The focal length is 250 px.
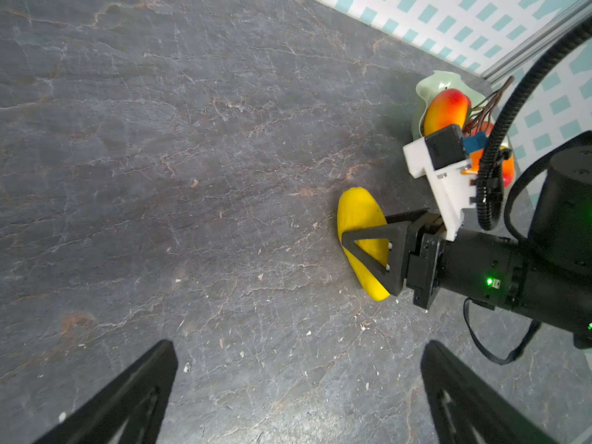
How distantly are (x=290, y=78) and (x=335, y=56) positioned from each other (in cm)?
10.9

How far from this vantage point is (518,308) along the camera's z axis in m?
0.20

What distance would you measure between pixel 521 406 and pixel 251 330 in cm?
43.0

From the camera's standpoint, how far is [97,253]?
0.21 meters

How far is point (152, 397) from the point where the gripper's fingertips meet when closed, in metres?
0.05

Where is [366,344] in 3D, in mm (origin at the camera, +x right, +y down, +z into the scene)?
(82, 132, 291)

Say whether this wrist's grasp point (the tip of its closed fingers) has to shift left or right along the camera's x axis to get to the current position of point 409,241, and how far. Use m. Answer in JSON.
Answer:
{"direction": "right", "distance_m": 0.100}

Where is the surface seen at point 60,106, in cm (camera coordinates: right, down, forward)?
(-21.1, -9.7, 22.1)

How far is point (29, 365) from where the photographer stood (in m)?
0.18

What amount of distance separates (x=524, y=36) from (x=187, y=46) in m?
0.76

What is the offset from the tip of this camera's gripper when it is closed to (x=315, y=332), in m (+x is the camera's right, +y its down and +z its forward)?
(0.021, 0.062, 0.172)

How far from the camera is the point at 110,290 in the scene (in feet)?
0.67

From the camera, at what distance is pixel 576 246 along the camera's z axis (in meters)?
0.15

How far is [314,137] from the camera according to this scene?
1.105 ft

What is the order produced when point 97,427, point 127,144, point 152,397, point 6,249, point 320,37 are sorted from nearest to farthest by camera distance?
point 97,427 → point 152,397 → point 6,249 → point 127,144 → point 320,37

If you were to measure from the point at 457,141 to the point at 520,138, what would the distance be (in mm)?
618

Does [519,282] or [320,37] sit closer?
[519,282]

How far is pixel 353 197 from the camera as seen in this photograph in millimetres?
289

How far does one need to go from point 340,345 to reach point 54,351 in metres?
0.25

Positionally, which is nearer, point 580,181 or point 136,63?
point 580,181

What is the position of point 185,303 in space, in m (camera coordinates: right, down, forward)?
(-0.099, 0.068, 0.224)

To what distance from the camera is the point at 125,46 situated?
258 millimetres

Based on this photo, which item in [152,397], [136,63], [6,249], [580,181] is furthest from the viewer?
[136,63]

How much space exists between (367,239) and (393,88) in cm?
32.3

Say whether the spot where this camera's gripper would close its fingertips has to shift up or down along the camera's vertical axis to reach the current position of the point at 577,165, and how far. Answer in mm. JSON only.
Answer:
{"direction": "up", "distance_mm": 81}

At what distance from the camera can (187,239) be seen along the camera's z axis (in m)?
0.24

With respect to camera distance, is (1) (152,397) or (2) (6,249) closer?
(1) (152,397)
